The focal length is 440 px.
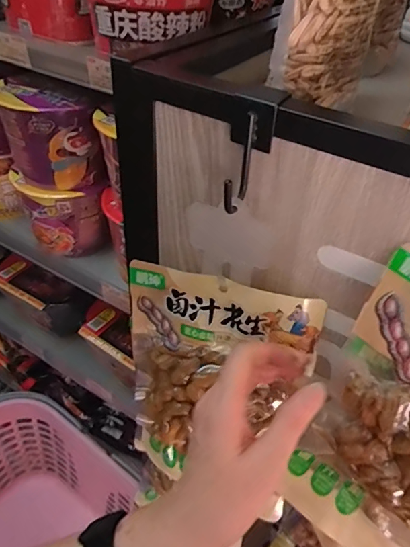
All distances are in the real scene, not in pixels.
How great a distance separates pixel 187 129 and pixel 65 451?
77.1cm

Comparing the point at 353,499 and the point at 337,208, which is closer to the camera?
the point at 337,208

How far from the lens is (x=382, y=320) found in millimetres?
282

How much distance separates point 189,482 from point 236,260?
15.0 centimetres

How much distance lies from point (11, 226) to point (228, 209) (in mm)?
466

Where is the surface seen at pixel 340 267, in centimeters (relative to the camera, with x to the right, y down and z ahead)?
(9.5, -0.5, 30.7)

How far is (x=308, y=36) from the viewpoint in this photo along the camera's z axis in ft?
0.893

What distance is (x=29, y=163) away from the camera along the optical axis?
0.500 m

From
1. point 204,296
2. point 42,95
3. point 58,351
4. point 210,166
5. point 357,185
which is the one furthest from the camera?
point 58,351

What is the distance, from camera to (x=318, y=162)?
272 mm

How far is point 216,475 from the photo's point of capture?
27.0 centimetres

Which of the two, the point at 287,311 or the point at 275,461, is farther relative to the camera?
the point at 287,311

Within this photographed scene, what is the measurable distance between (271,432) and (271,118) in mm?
194

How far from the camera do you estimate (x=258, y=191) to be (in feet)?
1.016

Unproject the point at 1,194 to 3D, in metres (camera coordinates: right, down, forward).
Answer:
(-0.282, -0.111, 0.612)

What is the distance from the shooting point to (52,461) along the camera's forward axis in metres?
0.917

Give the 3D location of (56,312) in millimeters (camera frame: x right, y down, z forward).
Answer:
(-242, 62, 731)

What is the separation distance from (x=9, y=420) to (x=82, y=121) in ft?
2.030

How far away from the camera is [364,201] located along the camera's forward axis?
270mm

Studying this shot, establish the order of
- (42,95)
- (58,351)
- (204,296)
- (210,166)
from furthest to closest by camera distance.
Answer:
(58,351) → (42,95) → (204,296) → (210,166)

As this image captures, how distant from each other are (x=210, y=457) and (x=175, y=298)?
5.54 inches

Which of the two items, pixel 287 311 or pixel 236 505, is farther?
pixel 287 311

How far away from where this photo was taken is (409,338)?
0.271 m
